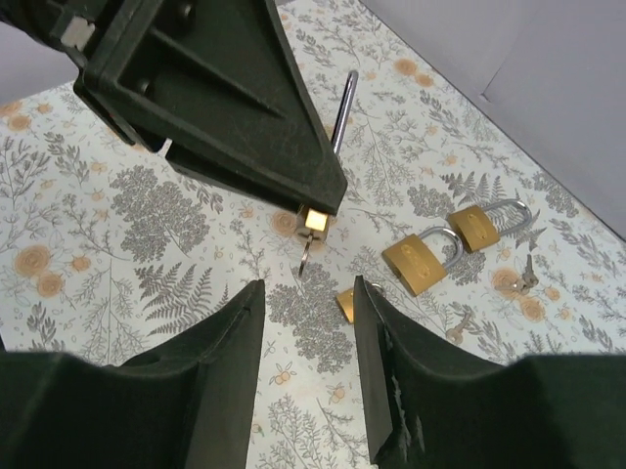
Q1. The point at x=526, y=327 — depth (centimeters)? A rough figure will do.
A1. 46 cm

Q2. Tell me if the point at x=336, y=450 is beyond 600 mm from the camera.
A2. no

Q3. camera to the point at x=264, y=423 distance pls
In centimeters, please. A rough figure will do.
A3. 39 cm

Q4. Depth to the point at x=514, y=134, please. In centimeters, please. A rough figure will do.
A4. 60 cm

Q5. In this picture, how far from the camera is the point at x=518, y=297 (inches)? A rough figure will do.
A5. 19 in

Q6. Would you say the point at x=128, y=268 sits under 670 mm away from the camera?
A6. yes

